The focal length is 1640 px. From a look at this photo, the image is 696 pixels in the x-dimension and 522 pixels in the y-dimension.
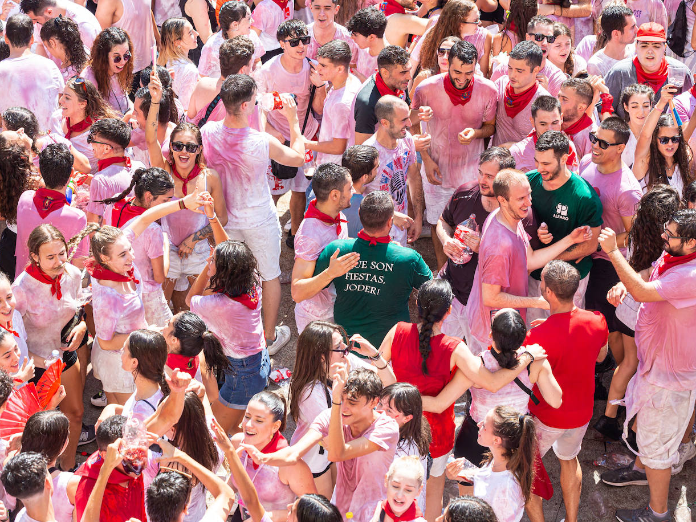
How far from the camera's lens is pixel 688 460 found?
11.1 metres

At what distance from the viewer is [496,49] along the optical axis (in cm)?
1556

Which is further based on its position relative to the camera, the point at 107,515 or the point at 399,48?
the point at 399,48

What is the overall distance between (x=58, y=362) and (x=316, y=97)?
6.09m

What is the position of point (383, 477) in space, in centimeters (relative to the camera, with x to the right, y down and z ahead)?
(18, 107, 808)

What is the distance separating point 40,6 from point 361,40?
9.79 ft

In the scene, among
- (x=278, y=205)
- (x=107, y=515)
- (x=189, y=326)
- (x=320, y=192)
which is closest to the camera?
(x=107, y=515)

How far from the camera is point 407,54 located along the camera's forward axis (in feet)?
43.4

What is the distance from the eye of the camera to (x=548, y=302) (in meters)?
9.79

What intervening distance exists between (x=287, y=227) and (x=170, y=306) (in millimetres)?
2402

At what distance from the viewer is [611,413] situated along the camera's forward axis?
11.3 meters

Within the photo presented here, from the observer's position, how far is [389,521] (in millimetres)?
7260

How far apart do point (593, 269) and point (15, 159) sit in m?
4.17

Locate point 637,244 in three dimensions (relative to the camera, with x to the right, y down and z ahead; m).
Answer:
(1.86, -0.10, 10.53)

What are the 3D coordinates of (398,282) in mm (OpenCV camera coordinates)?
(317, 137, 10248)

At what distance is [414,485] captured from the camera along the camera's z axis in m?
7.18

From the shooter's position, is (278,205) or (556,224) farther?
(278,205)

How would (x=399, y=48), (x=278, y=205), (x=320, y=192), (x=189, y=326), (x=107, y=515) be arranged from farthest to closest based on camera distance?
(x=278, y=205) > (x=399, y=48) > (x=320, y=192) > (x=189, y=326) > (x=107, y=515)

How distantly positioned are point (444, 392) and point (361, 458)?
3.73ft

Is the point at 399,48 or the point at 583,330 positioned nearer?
the point at 583,330

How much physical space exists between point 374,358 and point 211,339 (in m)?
1.05

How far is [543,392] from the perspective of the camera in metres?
9.15

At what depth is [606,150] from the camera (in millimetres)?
11032
